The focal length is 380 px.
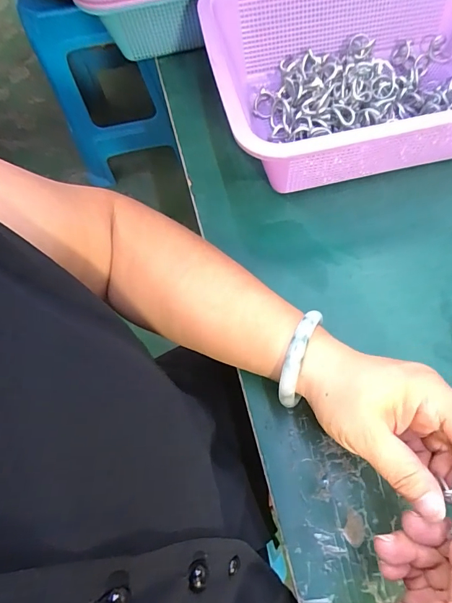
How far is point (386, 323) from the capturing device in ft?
0.988

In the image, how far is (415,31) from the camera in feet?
1.385

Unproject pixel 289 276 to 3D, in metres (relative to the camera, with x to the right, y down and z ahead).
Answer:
(0.058, -0.020, 0.330)

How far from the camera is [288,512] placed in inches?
9.83

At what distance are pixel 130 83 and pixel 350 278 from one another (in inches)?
56.58

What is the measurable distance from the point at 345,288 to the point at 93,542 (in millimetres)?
256

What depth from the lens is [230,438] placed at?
0.379 m

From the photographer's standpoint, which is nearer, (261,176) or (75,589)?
(75,589)

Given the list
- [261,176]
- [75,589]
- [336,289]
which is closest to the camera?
[75,589]

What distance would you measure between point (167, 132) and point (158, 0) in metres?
0.866

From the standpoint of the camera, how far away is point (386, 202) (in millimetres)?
353

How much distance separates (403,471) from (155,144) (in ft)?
4.108

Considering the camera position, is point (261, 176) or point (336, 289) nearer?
point (336, 289)

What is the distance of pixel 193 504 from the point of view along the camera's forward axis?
0.624 ft

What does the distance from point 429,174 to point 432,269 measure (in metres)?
0.108

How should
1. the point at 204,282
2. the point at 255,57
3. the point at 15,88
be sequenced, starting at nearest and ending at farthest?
1. the point at 204,282
2. the point at 255,57
3. the point at 15,88

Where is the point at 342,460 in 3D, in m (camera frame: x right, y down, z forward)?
(0.085, 0.117, 0.257)

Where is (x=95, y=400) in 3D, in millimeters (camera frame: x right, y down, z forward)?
(-62, 50, 192)

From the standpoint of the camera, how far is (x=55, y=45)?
104.9 cm

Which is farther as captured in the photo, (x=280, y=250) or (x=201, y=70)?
(x=201, y=70)

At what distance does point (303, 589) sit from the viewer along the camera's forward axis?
8.99 inches

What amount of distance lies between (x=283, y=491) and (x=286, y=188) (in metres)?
0.260

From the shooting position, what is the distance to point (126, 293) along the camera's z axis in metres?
0.287
